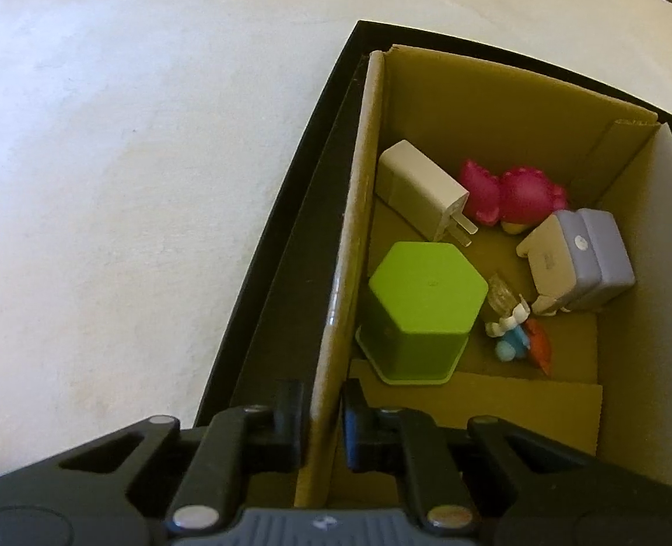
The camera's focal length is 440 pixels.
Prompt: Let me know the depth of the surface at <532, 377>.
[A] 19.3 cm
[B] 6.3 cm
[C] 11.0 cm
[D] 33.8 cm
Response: A

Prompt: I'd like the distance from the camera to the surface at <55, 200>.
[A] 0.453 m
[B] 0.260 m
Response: B

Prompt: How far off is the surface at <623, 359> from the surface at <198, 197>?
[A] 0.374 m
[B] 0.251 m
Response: B

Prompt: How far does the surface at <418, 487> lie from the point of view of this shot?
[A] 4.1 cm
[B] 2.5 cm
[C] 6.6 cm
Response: C

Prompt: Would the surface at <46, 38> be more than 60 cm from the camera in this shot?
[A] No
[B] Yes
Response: A

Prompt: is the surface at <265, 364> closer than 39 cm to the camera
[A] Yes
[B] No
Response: A

